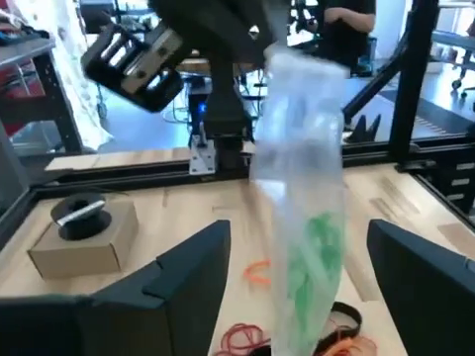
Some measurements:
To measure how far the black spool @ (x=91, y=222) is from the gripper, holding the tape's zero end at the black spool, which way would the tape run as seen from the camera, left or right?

Right

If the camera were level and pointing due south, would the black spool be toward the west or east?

East

